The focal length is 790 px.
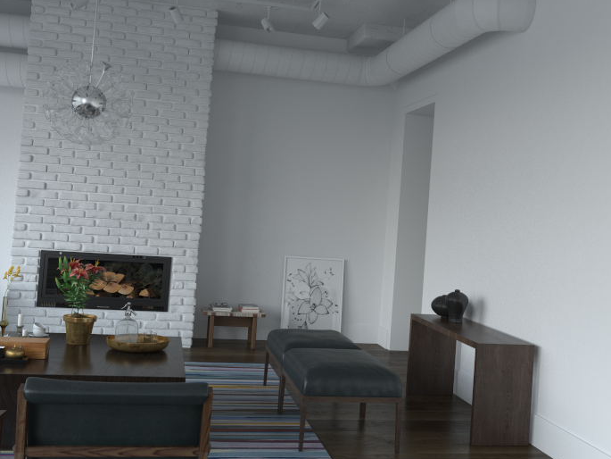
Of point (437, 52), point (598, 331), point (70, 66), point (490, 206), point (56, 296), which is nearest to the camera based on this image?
point (598, 331)

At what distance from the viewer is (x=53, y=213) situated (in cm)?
736

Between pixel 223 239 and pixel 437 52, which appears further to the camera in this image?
pixel 223 239

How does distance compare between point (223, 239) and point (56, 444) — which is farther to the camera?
point (223, 239)

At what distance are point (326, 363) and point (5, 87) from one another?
488 centimetres

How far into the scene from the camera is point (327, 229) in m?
8.40

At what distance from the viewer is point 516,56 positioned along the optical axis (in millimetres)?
5460

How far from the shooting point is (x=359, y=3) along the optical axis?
6.89 metres

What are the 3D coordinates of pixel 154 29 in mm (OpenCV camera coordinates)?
(-1413, -1882, 7453)

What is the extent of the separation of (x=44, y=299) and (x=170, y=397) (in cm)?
491

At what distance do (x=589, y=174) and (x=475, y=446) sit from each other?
177cm

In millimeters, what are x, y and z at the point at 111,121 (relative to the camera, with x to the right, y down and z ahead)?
(-1215, -679, 5041)

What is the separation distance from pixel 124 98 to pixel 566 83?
2.76m

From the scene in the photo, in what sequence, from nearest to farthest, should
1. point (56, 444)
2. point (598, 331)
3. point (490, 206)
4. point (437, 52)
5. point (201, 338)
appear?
point (56, 444)
point (598, 331)
point (490, 206)
point (437, 52)
point (201, 338)

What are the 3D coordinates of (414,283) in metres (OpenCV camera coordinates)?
(1.13, 0.56, 8.17)

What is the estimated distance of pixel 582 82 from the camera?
4518 mm

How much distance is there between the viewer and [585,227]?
4410 mm

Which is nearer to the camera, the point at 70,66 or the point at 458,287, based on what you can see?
the point at 70,66

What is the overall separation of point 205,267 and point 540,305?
13.5 feet

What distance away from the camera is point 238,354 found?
7.43 meters

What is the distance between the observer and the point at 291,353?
5.11 metres

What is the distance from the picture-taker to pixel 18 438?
281 centimetres

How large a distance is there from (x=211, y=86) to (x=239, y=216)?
1.37 m
